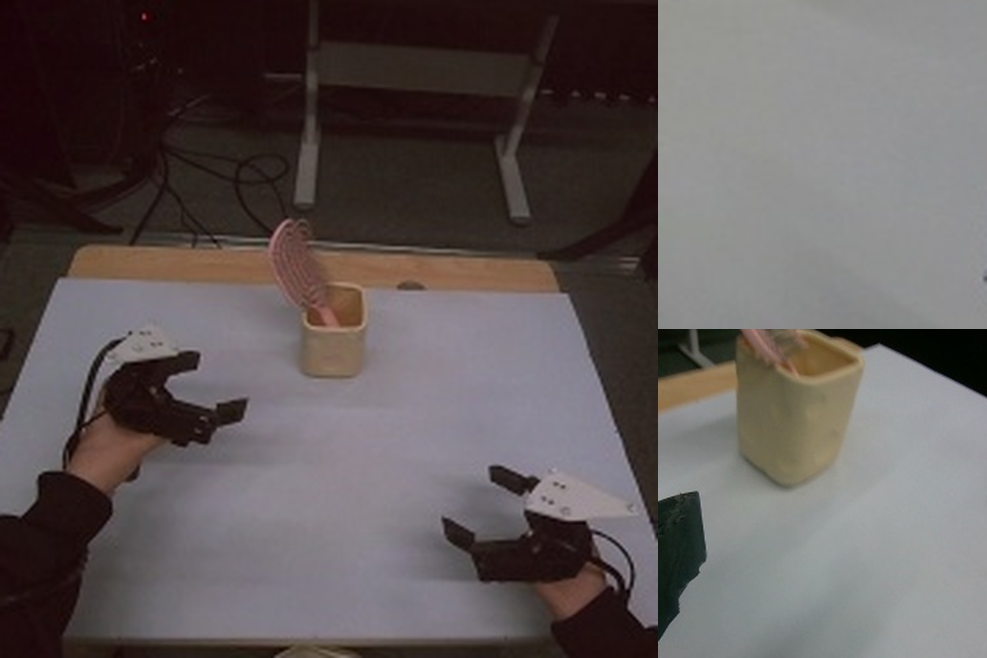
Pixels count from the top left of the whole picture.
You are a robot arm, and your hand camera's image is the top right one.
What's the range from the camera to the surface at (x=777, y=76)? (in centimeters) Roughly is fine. 25
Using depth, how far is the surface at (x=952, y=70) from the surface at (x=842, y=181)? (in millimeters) 69
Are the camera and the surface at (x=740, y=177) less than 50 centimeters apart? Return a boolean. True
